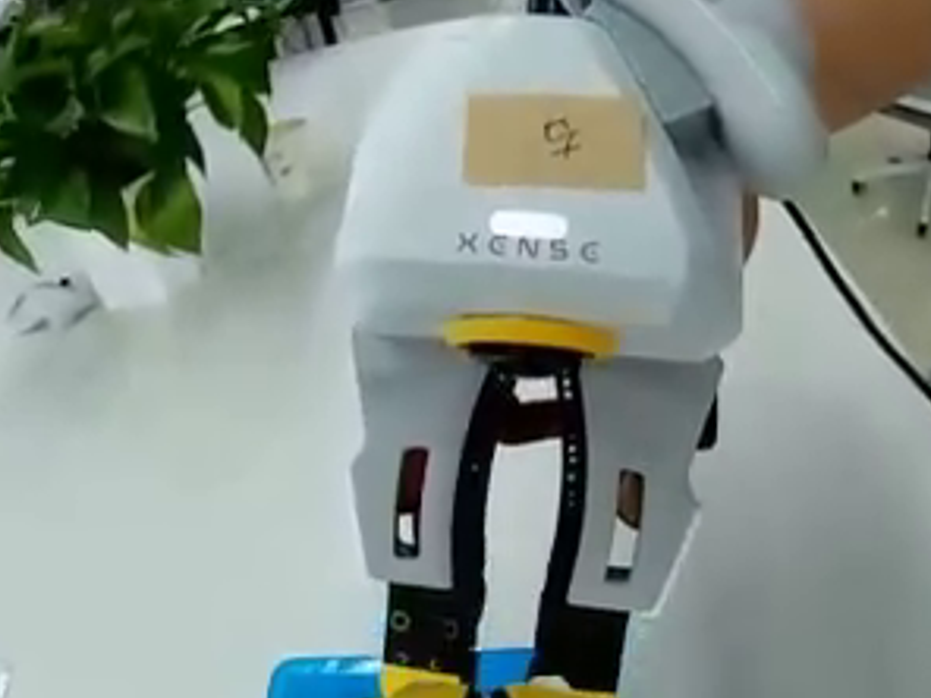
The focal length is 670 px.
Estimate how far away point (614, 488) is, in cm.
15.3
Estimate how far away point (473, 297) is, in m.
0.096
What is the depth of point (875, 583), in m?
0.269
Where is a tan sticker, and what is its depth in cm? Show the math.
Pixel: (520, 139)
Edges: (463, 143), (643, 143)
Span in the image = 643 - 463 = 180 px
True span ≈ 2.6 cm
Distance = focal length · true span / span in the image = 670 · 2.6 / 180 = 9.7 cm
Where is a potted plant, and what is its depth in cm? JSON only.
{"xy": [67, 133], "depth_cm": 40.6}
